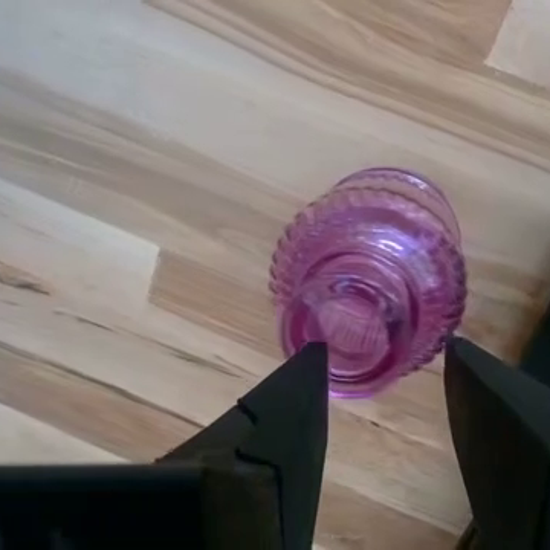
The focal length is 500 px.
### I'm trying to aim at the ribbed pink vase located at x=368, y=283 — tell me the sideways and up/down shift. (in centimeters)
left by 0.4 / up by 1.1

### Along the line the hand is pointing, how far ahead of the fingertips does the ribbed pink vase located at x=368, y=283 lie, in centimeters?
1.9

